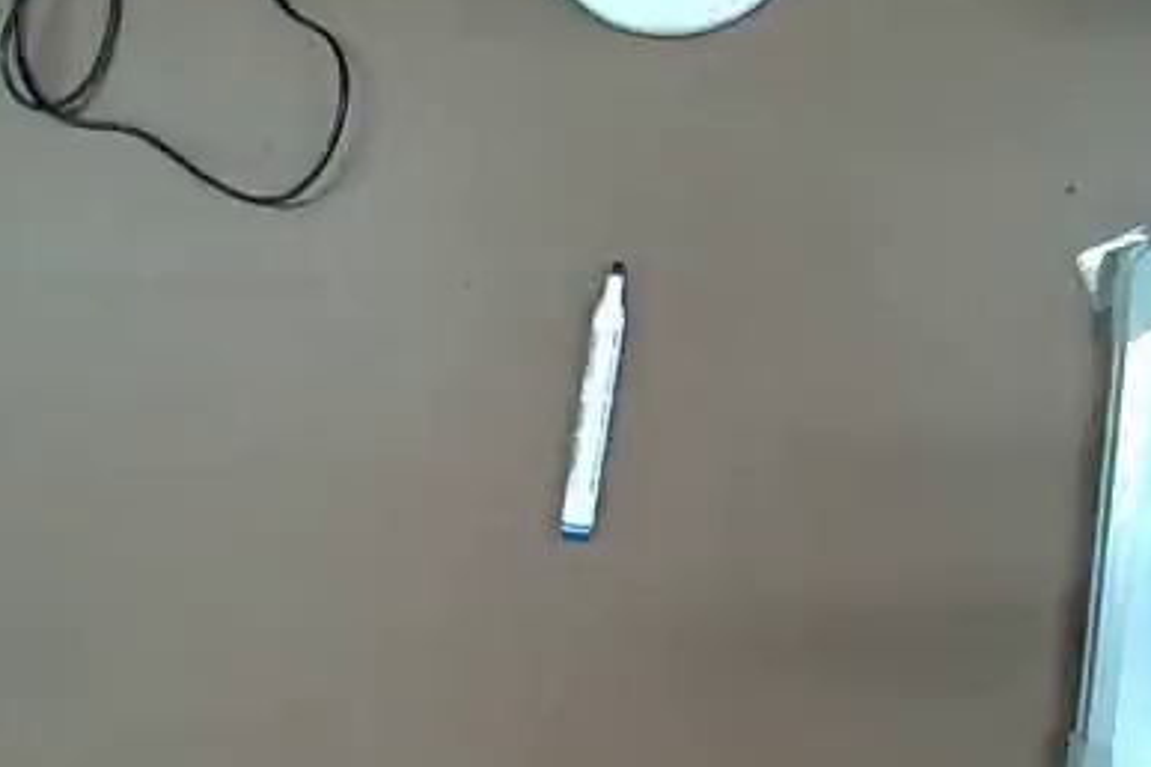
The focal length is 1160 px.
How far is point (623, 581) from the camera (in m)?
0.585
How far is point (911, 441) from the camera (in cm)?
57.7
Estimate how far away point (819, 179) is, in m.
0.557
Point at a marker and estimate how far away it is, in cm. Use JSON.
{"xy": [599, 405], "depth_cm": 56.4}
